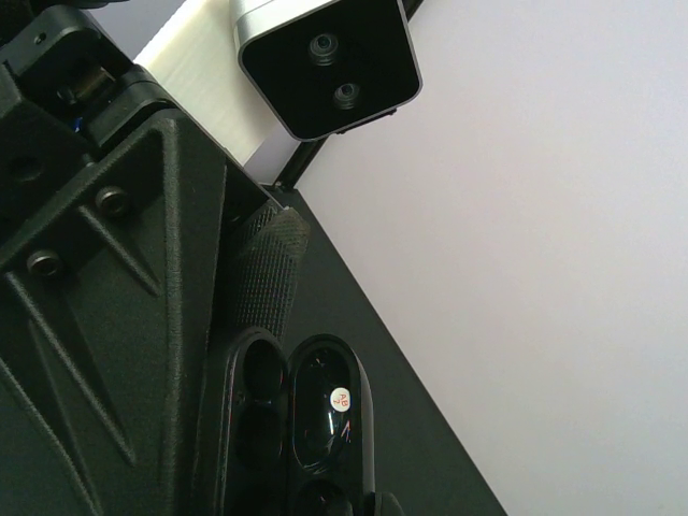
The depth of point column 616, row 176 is 0.587 m.
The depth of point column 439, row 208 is 0.760 m.
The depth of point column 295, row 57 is 0.118 m.
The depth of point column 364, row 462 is 0.109 m.
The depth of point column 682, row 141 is 0.542 m.
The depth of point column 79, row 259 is 0.102 m.
